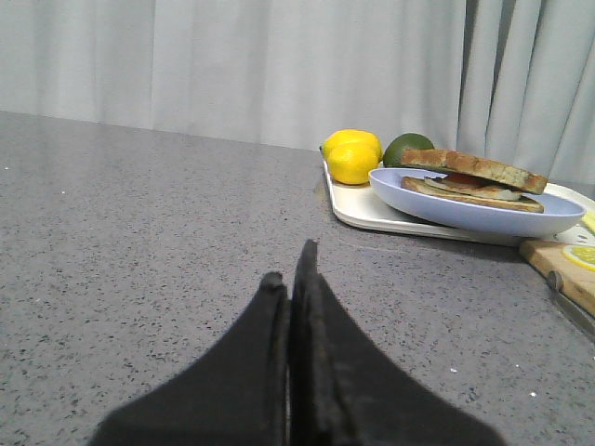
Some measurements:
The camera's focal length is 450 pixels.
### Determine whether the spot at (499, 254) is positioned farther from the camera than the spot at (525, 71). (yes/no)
no

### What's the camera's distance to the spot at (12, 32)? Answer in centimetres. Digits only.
71

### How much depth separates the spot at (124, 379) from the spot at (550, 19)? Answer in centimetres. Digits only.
50

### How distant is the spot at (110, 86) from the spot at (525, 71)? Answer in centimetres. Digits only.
68

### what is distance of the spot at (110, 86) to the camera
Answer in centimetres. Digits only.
74

